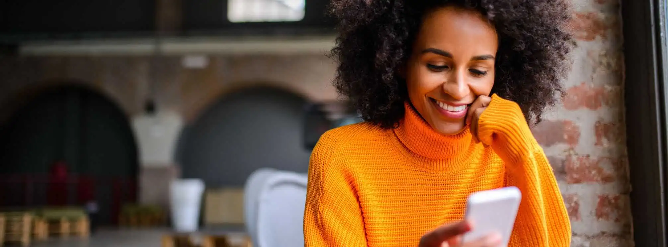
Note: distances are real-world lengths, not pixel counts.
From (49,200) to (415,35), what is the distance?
1117 cm

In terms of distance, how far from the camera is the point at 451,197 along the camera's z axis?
3.42 ft

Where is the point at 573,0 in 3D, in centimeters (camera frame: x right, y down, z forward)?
(62, -32, 140)

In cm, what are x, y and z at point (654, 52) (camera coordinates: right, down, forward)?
(76, -17, 129)

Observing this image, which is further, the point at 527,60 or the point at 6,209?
the point at 6,209

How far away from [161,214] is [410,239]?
9616 millimetres

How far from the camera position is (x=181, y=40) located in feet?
32.4

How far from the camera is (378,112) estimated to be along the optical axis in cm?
110

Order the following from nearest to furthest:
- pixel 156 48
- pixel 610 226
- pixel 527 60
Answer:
1. pixel 527 60
2. pixel 610 226
3. pixel 156 48

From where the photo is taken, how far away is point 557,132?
1.38m

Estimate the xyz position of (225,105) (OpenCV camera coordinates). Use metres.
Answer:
(-2.15, -0.36, 10.73)

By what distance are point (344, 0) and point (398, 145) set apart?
318 mm

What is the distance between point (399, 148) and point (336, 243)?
23 cm

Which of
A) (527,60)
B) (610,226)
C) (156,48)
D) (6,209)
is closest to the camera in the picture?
(527,60)

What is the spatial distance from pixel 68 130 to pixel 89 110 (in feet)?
1.77

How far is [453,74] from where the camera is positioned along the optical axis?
3.08 ft

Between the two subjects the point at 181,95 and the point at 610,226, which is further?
the point at 181,95

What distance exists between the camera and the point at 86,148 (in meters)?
10.8

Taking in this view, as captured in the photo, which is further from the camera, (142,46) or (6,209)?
(142,46)

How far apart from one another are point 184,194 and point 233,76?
228cm

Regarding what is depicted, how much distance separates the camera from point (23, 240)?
7.39 m

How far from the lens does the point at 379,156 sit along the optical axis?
3.49ft

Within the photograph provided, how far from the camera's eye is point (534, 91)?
1.10 meters
